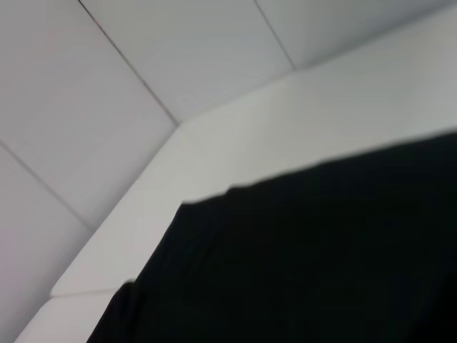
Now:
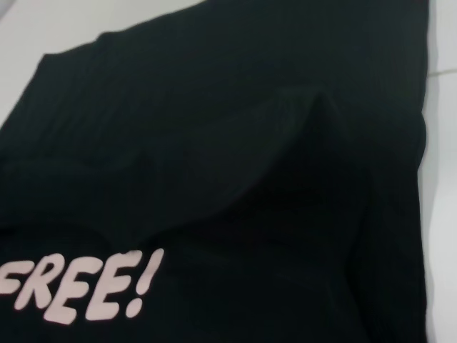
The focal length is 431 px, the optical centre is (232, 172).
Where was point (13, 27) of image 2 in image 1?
[154, 177]
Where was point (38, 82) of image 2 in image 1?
[176, 228]
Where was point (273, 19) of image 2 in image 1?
[392, 182]
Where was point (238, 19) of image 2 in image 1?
[357, 180]
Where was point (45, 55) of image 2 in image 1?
[182, 204]
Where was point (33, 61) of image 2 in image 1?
[172, 208]
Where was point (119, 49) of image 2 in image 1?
[247, 202]
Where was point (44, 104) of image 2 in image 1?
[181, 249]
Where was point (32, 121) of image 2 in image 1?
[171, 264]
